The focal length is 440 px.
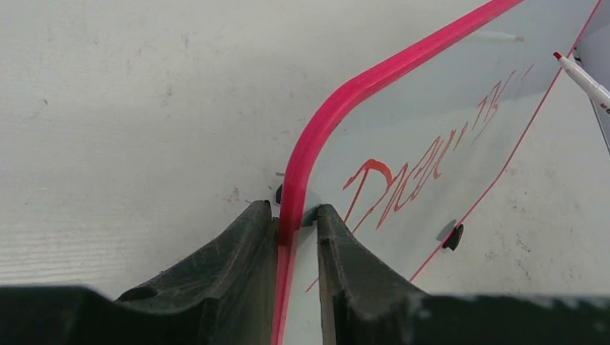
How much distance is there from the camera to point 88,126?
0.336 meters

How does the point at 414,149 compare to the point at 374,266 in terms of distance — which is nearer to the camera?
the point at 374,266

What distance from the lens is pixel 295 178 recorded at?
0.410 ft

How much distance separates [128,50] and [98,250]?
0.170 metres

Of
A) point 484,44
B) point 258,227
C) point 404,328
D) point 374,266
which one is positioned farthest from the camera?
point 484,44

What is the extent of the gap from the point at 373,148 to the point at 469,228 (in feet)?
1.366

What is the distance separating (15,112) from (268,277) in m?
0.287

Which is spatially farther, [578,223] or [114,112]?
[578,223]

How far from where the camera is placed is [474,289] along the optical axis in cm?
50.0

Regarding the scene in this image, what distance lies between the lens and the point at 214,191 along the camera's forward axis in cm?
37.3

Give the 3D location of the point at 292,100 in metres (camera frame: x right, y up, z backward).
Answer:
(-0.012, 0.073, -0.447)

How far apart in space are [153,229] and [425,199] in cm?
20.3

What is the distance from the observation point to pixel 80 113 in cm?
33.6

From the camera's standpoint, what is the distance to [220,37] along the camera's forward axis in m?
0.426

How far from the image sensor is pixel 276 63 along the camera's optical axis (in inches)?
17.82

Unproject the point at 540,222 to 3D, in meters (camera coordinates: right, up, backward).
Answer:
(0.331, -0.071, -0.612)

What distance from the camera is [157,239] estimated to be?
33.6 centimetres

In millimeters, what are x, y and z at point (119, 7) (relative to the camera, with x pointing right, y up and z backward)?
(-162, 144, -380)

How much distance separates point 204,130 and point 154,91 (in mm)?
52

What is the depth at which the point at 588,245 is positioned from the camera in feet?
2.164

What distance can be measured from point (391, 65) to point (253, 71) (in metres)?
0.310

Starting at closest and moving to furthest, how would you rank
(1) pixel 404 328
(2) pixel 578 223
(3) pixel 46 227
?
(1) pixel 404 328, (3) pixel 46 227, (2) pixel 578 223
